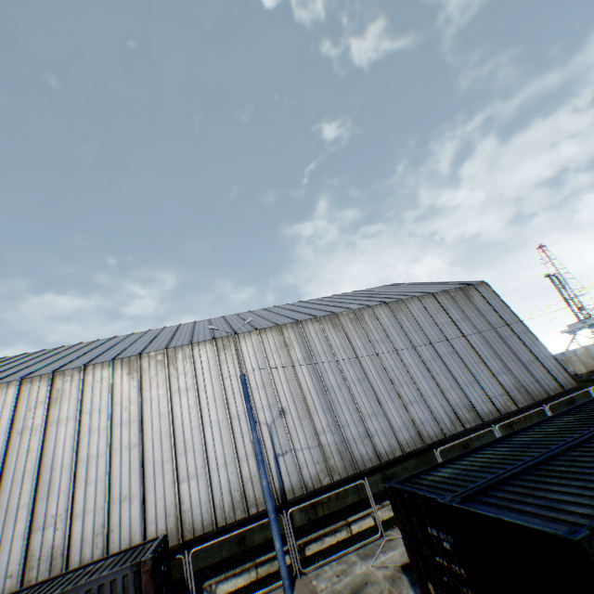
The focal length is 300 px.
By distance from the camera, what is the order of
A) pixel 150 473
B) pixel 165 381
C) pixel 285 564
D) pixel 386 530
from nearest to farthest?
pixel 285 564
pixel 386 530
pixel 150 473
pixel 165 381

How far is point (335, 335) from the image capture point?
20438 mm

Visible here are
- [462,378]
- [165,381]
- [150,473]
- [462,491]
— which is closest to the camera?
[462,491]

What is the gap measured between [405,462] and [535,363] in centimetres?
1297

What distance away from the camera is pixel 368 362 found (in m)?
19.5

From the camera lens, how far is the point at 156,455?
48.3ft

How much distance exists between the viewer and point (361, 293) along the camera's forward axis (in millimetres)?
31859

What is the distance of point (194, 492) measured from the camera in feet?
45.9

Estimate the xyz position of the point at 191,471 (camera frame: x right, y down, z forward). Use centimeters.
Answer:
(-514, 849, 1449)

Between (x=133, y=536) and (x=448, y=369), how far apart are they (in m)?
19.4

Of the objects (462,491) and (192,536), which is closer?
(462,491)

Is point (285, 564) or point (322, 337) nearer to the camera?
point (285, 564)

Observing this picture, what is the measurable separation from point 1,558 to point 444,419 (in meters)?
21.7

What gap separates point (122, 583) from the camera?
823 cm

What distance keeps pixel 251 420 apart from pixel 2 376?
16611mm

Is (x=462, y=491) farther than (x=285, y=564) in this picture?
No

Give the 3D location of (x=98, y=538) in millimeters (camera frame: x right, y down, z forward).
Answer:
(-8387, 10233, 12570)

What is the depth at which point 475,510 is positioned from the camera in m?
5.18

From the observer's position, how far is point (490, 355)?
21094mm

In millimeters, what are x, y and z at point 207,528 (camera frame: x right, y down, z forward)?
(-3991, 10319, 13234)

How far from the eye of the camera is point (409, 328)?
2169 cm

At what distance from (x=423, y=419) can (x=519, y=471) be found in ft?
39.5

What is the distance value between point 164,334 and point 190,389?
31.0 feet
